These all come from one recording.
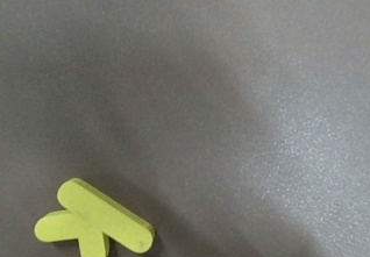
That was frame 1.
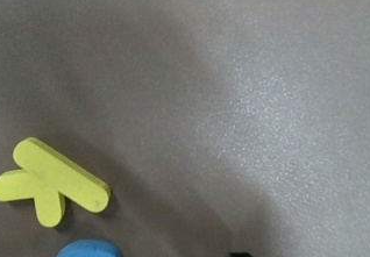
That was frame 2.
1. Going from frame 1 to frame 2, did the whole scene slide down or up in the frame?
Up.
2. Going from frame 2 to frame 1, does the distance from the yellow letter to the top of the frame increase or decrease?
Increase.
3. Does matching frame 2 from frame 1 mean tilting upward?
No.
